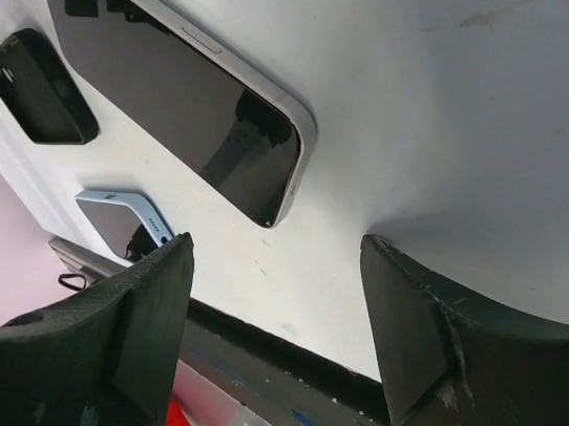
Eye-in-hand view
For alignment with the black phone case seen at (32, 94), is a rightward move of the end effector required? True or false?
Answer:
false
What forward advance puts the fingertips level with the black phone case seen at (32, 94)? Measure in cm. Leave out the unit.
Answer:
17.2
